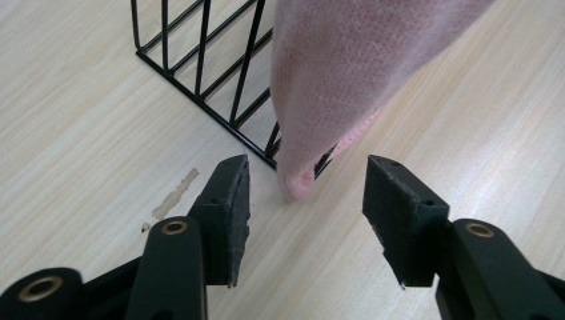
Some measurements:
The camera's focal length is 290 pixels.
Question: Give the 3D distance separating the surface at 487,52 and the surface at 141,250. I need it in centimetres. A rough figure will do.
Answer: 28 cm.

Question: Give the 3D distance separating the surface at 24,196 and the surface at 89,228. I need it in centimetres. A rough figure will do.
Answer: 5 cm.

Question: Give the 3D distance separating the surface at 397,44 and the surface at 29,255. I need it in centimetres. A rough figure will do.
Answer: 23 cm.

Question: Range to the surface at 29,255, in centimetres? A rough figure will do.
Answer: 18 cm.

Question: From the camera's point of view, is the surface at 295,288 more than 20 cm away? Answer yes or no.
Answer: No.

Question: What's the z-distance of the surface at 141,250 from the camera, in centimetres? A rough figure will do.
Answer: 18 cm.

